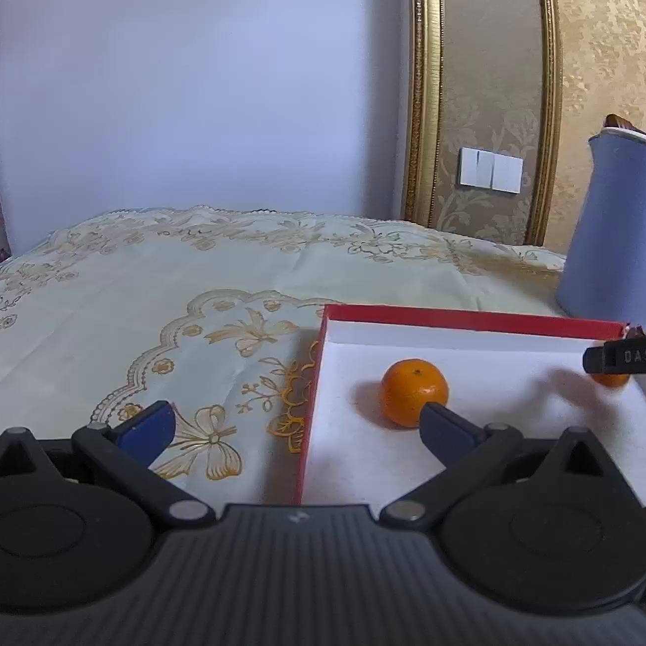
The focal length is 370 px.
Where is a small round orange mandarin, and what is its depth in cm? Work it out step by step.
Pixel: (412, 382)
Edge pixels: (382, 413), (438, 369)
Size in pixels = sqrt((438 - 382)^2 + (413 - 369)^2) = 71 px
Actual size ≈ 4.4 cm
Distance from the camera = focal length * actual size / size in pixels = 370 * 4.4 / 71 = 22.9 cm
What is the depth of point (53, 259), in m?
0.481
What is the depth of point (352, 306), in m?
0.291
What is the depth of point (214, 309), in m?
0.351
